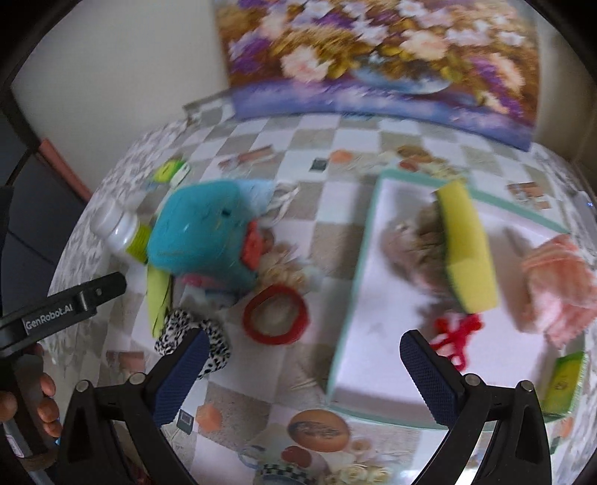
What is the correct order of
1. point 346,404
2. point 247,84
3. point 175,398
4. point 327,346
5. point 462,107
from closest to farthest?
point 175,398, point 346,404, point 327,346, point 462,107, point 247,84

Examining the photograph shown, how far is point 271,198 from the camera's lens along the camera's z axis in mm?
262

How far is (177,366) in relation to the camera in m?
0.073

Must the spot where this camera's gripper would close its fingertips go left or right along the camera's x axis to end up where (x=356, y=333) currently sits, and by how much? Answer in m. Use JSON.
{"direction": "right", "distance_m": 0.043}

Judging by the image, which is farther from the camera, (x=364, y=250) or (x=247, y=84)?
(x=247, y=84)

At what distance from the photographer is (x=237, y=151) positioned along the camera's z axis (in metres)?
0.332

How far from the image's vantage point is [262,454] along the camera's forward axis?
0.479ft

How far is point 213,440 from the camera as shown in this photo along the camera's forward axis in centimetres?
15.6

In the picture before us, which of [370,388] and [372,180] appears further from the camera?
[372,180]

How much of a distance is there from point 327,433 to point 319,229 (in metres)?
0.194

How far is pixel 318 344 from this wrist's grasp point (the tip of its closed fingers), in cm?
6.6

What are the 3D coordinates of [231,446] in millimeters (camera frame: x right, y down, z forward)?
(-65, 168, 152)

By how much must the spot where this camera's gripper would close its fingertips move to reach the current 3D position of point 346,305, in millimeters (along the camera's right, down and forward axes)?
(37, 1, 66)

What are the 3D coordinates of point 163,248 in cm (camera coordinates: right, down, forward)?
(-10.6, -1.1, 15.2)

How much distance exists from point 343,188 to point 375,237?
75 millimetres

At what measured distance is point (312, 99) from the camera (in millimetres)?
323

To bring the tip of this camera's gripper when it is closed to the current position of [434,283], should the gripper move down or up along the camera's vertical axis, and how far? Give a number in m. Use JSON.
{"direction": "up", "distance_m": 0.020}

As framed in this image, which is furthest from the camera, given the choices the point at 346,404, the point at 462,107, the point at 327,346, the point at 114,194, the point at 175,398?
the point at 114,194

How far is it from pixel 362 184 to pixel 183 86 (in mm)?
552

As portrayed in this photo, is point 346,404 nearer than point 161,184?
Yes

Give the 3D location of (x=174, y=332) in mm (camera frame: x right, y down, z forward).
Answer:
(-112, 61, 172)

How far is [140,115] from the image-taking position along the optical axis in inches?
18.90

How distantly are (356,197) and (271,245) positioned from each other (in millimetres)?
108

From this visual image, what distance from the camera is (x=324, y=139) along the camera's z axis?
11.92 inches

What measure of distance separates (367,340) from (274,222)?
0.508ft

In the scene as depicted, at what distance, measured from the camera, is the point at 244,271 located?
0.190 m
